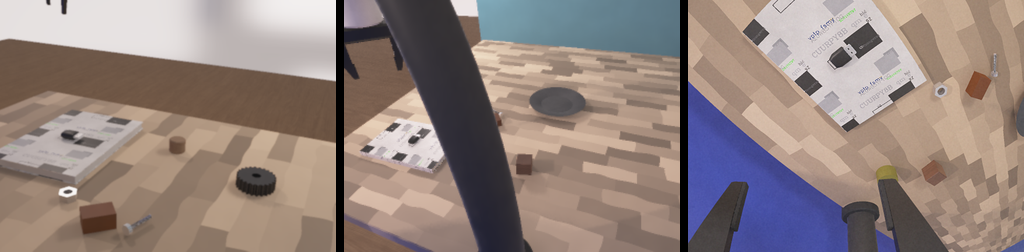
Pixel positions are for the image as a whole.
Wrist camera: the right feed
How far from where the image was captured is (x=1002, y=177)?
1.555 ft

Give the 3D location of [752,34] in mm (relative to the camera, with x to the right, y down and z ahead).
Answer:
(-124, -112, 228)

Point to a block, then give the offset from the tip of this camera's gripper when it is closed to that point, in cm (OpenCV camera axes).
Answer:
[978,85], offset (20.6, -9.0, 17.7)

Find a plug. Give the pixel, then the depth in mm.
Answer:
[842,56], 247 mm

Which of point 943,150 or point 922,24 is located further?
point 943,150

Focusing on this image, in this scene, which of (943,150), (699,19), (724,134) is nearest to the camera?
(699,19)

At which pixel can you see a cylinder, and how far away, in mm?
(886, 172), 385 mm

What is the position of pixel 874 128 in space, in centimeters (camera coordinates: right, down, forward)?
(3.0, 0.3, 34.5)

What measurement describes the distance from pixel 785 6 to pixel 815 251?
66.3 cm

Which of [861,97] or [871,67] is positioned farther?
[861,97]

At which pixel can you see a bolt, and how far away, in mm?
(994, 71), 286 mm

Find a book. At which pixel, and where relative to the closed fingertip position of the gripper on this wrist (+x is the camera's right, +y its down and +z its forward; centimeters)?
[820, 34], offset (-1.7, -13.9, 13.0)

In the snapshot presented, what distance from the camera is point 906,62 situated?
26.8cm

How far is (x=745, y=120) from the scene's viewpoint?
31.8cm

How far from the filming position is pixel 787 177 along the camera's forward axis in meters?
0.684

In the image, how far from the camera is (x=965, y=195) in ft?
1.646

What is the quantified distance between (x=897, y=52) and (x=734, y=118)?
0.266 m

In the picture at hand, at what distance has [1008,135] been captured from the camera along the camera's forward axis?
383 mm

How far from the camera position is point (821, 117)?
1.067ft

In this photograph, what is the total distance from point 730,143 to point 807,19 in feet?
1.518

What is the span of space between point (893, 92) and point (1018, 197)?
0.648 meters

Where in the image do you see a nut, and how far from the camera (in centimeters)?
(940,92), 30.8 centimeters

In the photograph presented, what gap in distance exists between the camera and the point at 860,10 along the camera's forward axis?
0.737 ft
